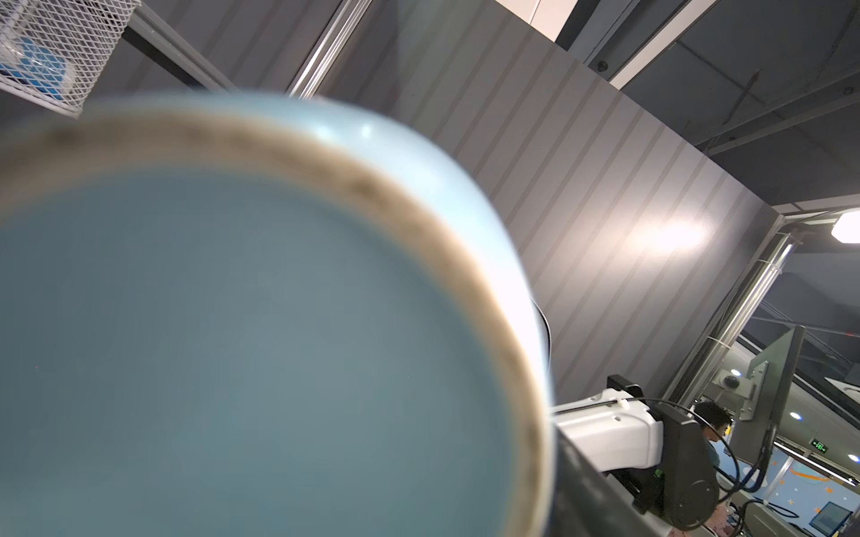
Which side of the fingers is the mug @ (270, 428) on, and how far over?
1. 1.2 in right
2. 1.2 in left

2

